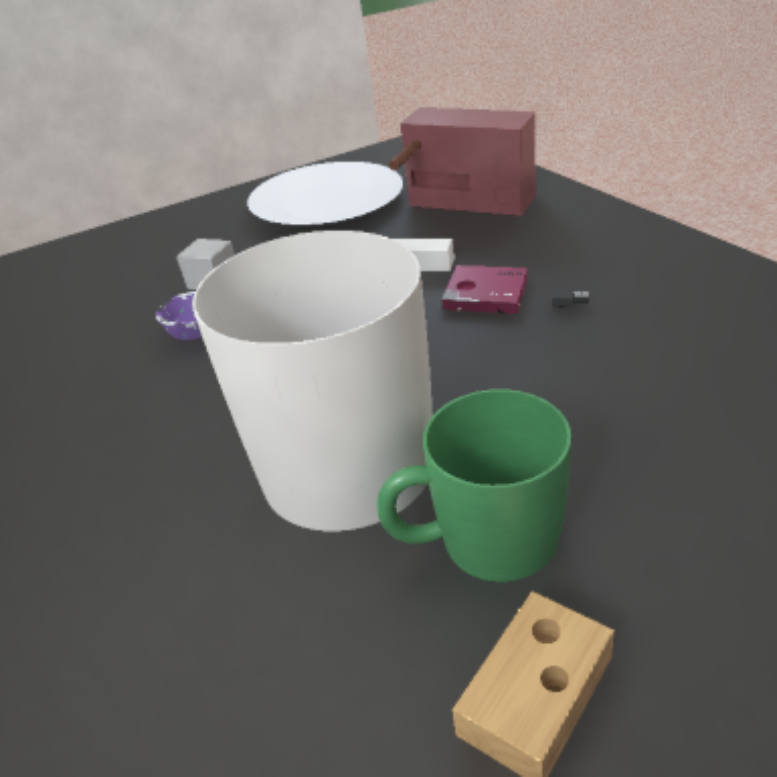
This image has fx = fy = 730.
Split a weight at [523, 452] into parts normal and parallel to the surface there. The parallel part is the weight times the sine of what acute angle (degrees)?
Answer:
86
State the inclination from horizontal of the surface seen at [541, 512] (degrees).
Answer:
88
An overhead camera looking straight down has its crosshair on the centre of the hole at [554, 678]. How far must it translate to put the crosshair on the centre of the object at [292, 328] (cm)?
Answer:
20
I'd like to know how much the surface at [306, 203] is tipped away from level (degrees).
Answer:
0
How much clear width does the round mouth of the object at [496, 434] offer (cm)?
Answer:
7
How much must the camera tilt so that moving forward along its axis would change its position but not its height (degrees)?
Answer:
37
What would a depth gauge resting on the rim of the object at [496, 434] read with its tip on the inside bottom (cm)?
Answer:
7
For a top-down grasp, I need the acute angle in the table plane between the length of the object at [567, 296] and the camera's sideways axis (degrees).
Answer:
9
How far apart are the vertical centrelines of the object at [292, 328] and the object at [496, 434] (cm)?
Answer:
11
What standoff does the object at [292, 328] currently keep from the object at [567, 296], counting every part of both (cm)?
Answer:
17
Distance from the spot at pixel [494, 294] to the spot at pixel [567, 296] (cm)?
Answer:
6
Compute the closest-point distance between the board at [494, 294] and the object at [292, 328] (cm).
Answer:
14
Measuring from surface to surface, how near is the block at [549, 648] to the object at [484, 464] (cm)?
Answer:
2
